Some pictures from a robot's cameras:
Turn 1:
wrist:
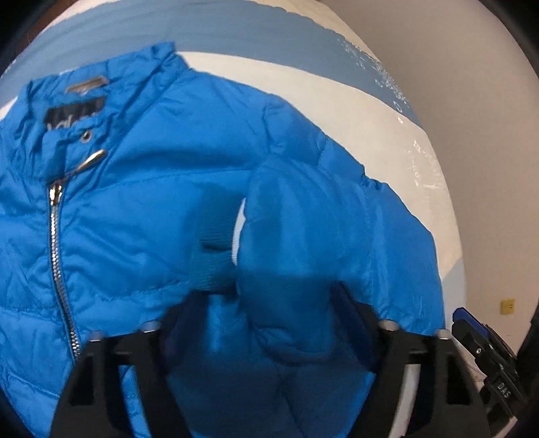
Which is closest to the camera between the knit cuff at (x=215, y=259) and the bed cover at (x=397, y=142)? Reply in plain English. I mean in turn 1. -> The knit cuff is nearer the lens.
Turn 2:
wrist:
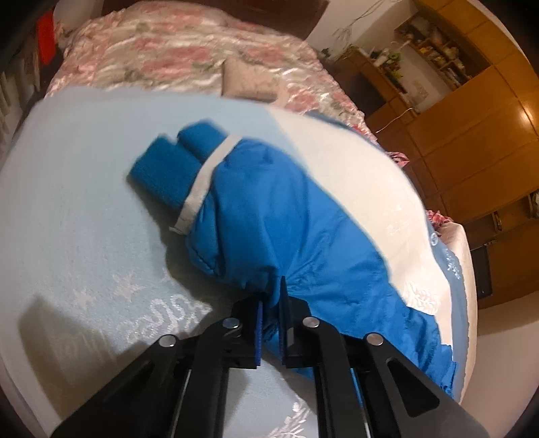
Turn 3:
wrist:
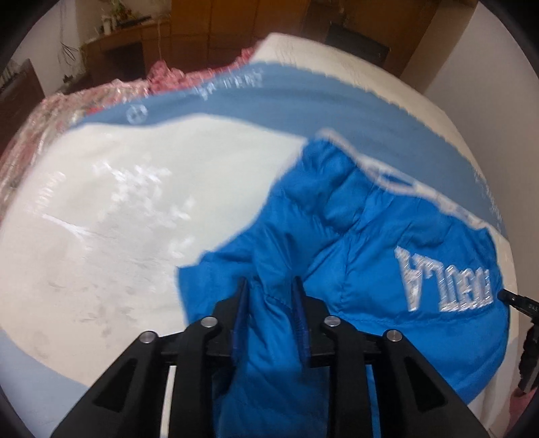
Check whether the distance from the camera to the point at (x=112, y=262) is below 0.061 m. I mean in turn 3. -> No.
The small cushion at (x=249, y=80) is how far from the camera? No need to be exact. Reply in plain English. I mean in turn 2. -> 0.68 m or so.
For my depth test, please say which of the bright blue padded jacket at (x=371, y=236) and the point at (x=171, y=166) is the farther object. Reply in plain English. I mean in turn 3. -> I think the point at (x=171, y=166).
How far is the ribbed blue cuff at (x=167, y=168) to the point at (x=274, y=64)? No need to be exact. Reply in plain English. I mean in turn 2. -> Roughly 1.20 m.
